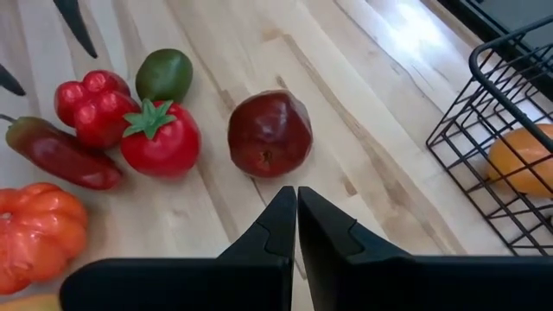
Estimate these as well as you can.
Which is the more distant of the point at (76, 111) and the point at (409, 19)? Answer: The point at (409, 19) lies farther out.
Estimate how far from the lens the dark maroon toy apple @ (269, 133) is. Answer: Somewhere near 22.4 cm.
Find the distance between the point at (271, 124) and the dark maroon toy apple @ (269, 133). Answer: I'd say 0.7 cm.
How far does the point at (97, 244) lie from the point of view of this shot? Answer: It's 25.1 cm away.
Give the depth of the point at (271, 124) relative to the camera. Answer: About 22.5 cm from the camera.
